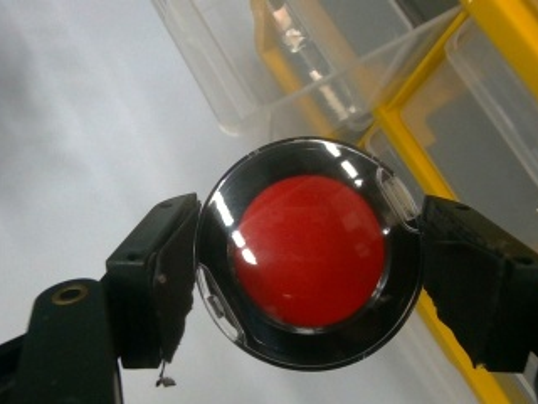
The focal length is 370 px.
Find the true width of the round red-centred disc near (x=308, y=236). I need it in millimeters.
~34 millimeters
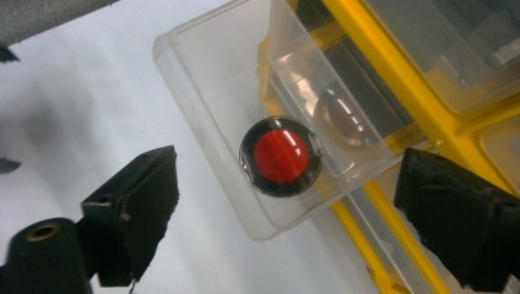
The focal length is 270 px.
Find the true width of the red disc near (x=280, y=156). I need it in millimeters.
~38 millimeters
